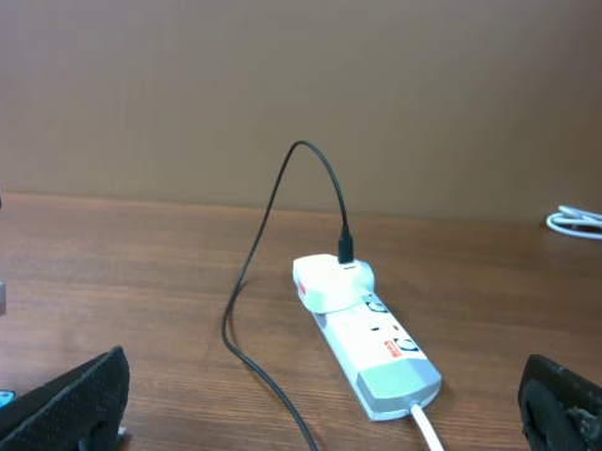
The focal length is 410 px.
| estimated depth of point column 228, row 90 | 581 millimetres. |
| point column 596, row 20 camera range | 486 millimetres. |
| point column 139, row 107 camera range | 608 millimetres. |
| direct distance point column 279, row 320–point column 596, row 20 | 534 millimetres. |
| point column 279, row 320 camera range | 403 millimetres. |
